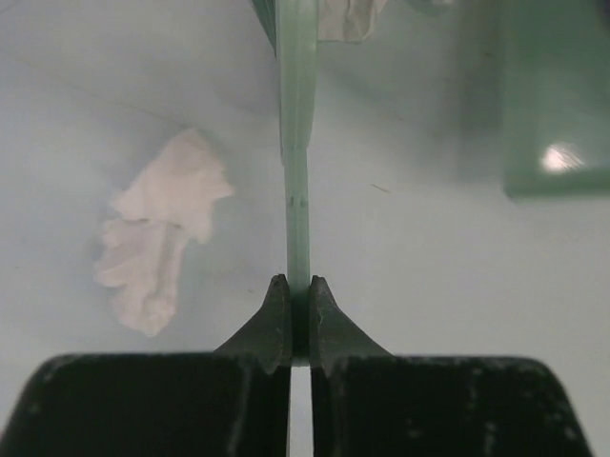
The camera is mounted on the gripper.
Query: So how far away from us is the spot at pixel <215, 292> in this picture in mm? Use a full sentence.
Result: The camera sees the spot at pixel <215, 292> at a depth of 269 mm.
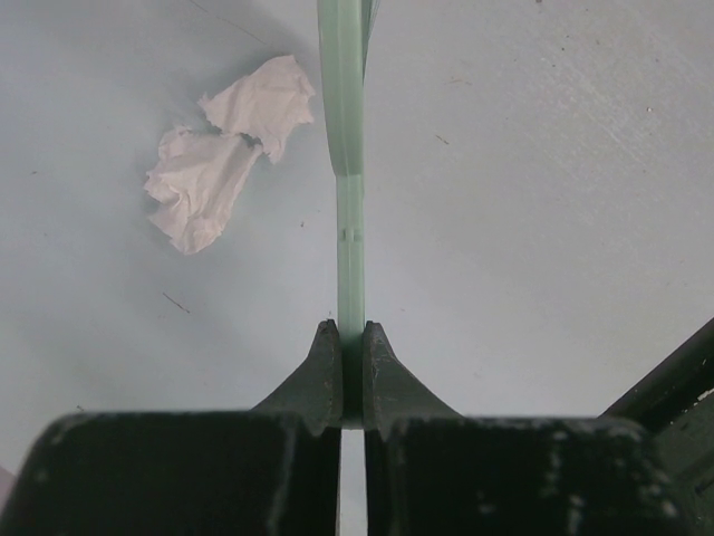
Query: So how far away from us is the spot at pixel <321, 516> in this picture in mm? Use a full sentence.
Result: The camera sees the spot at pixel <321, 516> at a depth of 60 mm.
